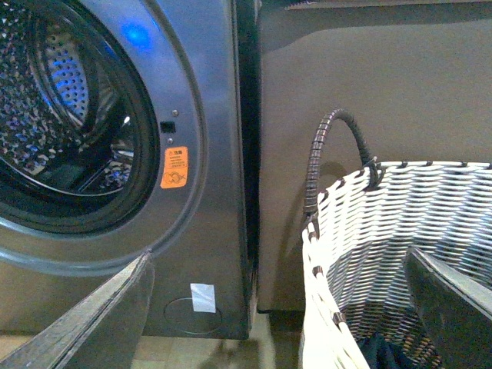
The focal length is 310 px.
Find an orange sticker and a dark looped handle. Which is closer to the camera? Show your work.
Orange sticker: pixel (174, 168), depth ≈ 41.9 cm
Dark looped handle: pixel (314, 168), depth ≈ 27.0 cm
Comparison: 27.0 < 41.9
Answer: dark looped handle
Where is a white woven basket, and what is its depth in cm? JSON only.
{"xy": [400, 208], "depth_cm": 40.3}
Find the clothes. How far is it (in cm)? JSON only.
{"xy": [380, 356], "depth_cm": 47.7}
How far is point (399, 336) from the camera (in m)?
0.533
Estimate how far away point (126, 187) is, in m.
0.459
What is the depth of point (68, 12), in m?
0.329
